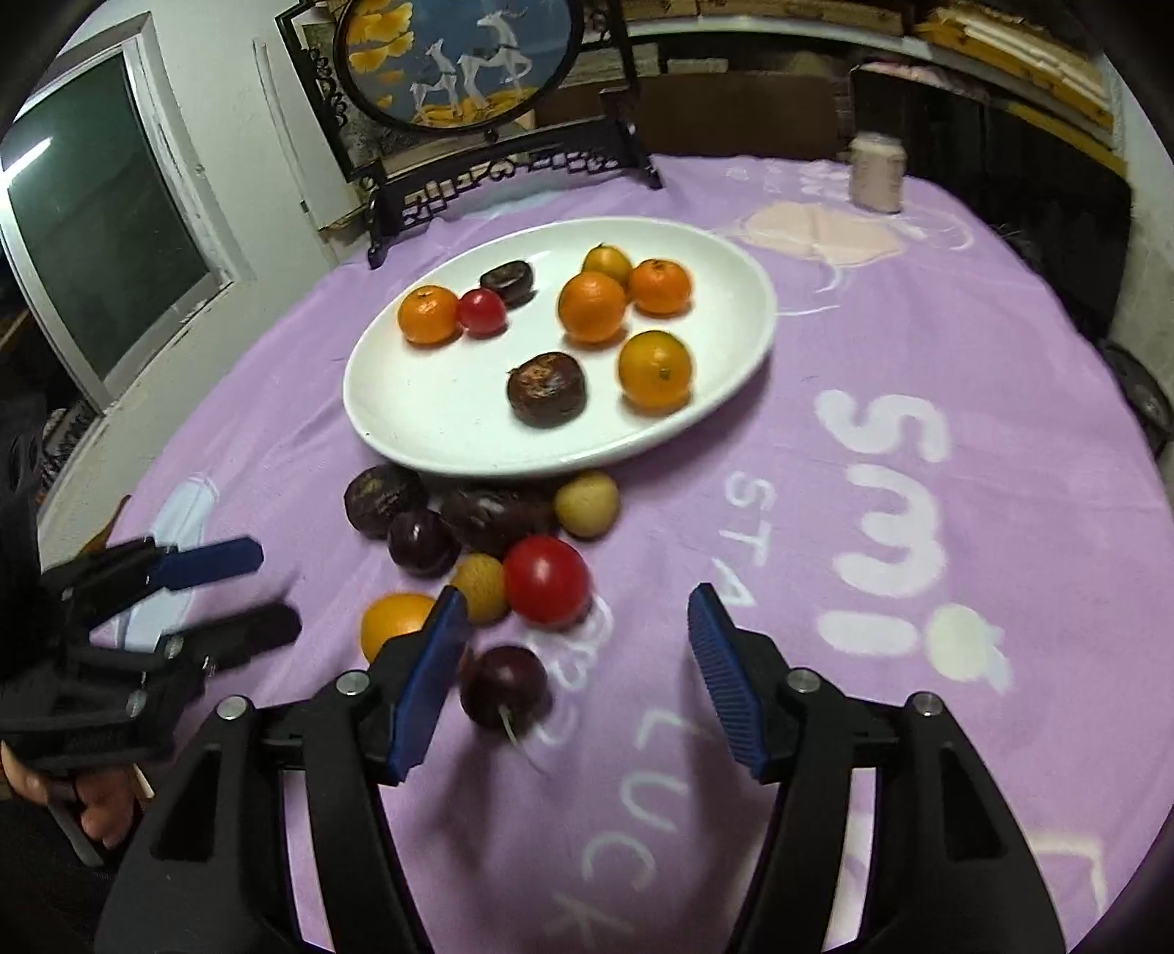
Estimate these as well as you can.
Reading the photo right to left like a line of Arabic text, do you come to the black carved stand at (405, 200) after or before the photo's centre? After
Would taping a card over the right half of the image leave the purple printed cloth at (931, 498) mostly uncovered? No
